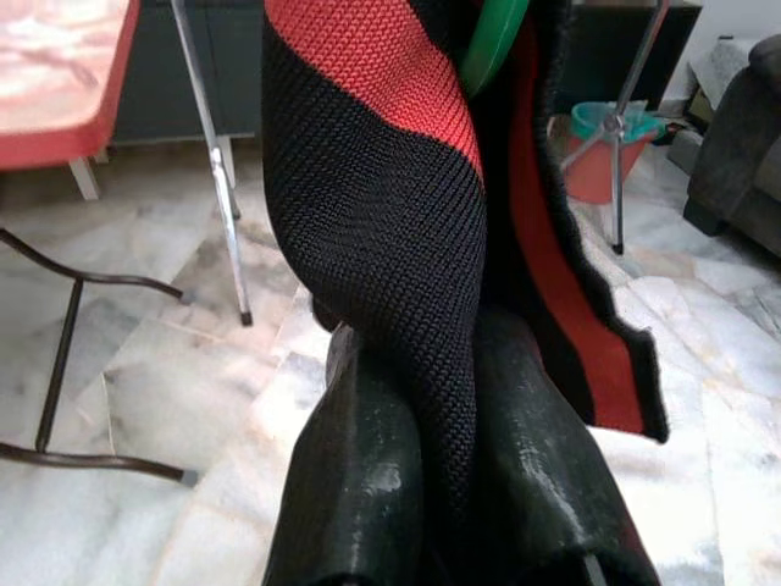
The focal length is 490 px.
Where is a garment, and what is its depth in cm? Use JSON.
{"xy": [416, 200], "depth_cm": 6.6}
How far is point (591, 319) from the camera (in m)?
0.09
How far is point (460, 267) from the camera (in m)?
0.07
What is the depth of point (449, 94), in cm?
7.1
